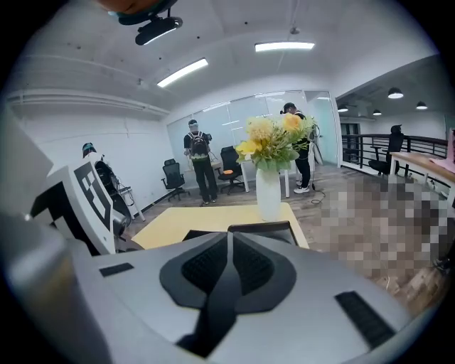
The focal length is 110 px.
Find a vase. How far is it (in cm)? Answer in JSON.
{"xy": [267, 186], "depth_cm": 25.1}
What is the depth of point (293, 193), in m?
1.77
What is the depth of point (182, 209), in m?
0.47
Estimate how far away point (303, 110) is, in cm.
224.2
